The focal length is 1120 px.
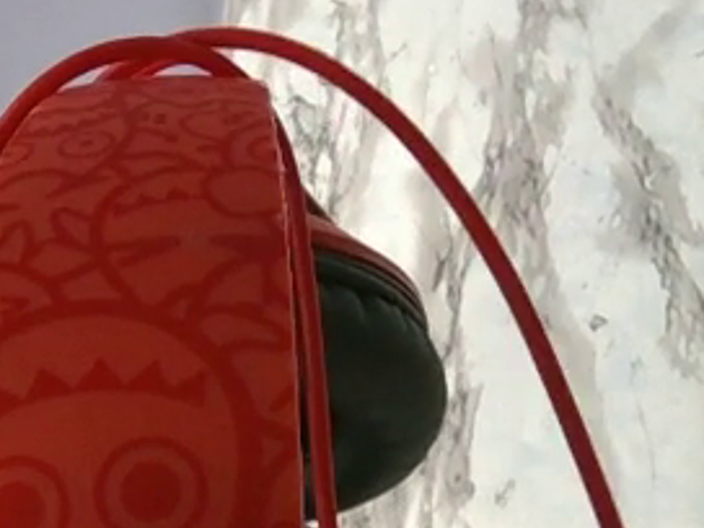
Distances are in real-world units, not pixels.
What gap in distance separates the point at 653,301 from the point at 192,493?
1.217ft

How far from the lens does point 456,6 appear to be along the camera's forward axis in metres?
0.57

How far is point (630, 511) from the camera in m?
0.43

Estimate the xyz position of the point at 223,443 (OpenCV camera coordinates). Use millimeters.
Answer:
(-11, 16, 98)

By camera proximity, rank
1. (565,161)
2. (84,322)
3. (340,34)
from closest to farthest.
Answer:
(84,322), (565,161), (340,34)

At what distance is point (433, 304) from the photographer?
1.743ft

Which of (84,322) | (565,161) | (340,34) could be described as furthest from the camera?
(340,34)

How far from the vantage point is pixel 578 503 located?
44.7cm

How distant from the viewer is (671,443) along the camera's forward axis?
425 mm

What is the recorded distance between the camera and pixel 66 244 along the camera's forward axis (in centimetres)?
10.8

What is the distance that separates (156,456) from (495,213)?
42.7cm

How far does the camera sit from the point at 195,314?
104mm

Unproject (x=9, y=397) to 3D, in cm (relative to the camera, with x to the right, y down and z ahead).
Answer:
(-3.1, 1.2, 9.8)

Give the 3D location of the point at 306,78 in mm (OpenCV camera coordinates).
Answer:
(-28, -102, 644)

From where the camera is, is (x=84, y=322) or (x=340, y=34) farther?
(x=340, y=34)

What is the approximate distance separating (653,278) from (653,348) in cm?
2.7

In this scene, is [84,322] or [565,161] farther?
[565,161]

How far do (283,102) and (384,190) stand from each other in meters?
0.11

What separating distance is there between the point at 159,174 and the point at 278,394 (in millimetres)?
29

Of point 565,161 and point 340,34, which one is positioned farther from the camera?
point 340,34

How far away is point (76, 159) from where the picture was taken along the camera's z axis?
118 millimetres

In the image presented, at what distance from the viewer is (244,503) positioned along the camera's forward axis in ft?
0.32
